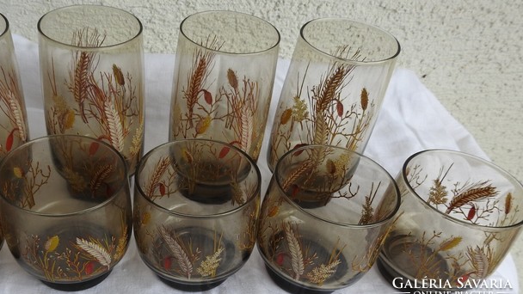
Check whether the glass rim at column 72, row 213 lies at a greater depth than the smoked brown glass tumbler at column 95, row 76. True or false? False.
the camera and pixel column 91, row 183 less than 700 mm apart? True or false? True.
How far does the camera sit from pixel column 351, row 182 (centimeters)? 50.4 cm.
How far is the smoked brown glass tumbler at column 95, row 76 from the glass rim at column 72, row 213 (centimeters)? 11.1 cm.
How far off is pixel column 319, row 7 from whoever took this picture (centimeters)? 60.6 cm.
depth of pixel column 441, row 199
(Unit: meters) 0.517 m.
